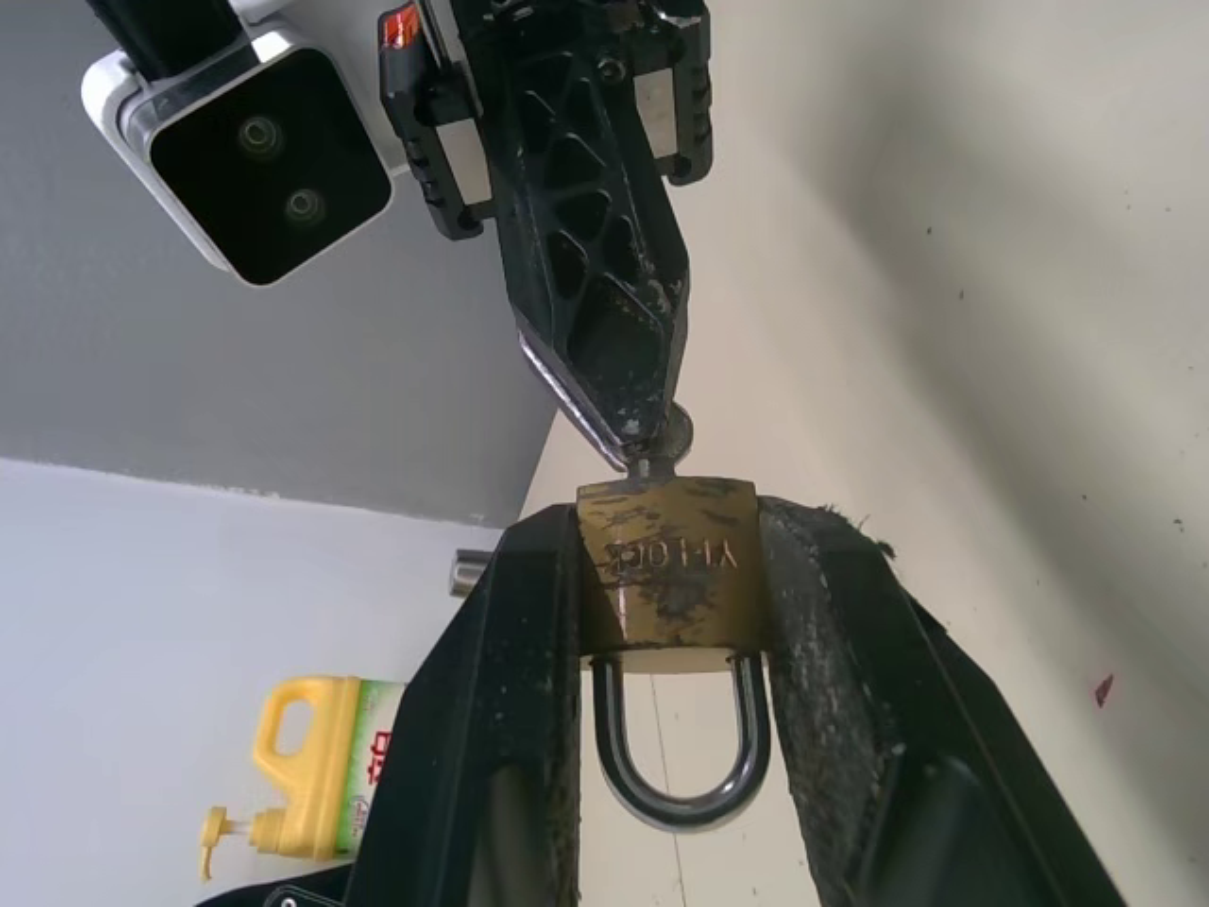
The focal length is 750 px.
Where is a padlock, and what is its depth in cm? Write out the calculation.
Pixel: (673, 577)
Edge pixels: (670, 475), (679, 830)
Size in pixels = √((679 − 670)² + (830 − 475)²) = 355 px
Actual size ≈ 4.3 cm
Depth = focal length × actual size ÷ size in pixels = 750 × 4.3 ÷ 355 = 9.1 cm
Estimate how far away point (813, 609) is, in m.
0.074
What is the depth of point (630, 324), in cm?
10.9
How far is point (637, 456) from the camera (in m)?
0.104
